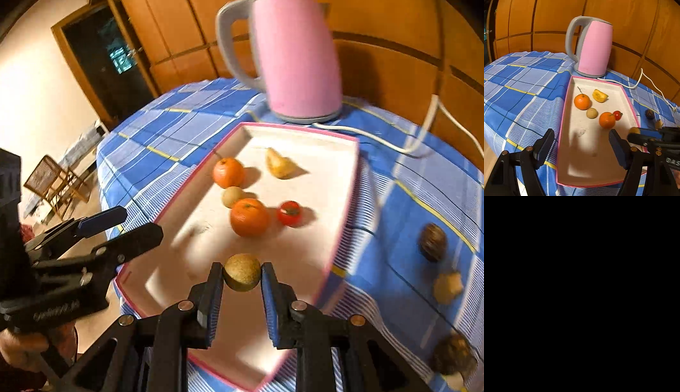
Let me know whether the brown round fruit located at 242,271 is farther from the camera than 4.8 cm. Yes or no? Yes
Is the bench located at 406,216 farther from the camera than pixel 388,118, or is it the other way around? Pixel 388,118
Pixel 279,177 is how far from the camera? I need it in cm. 24.0 cm
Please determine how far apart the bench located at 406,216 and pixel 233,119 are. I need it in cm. 35.5 cm
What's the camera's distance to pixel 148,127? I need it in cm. 54.4 cm
